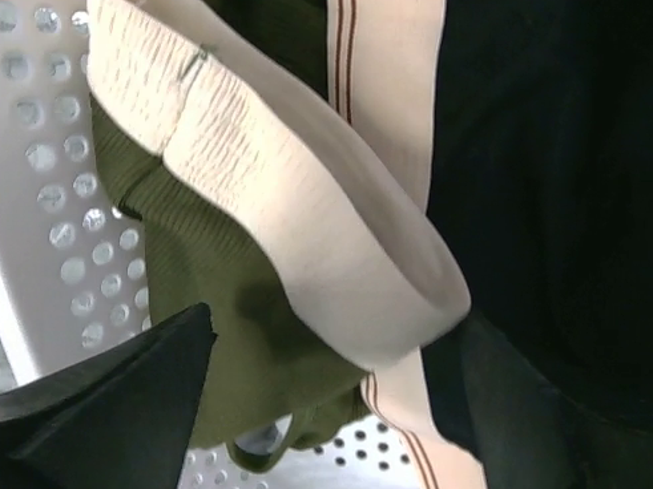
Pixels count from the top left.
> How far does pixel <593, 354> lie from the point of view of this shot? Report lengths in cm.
13.4 centimetres
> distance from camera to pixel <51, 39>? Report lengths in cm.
14.3 centimetres
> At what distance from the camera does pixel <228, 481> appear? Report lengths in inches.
9.4 inches
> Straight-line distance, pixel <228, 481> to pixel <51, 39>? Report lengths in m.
0.192 metres
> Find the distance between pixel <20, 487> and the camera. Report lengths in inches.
2.6 inches
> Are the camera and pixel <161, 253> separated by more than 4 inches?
yes
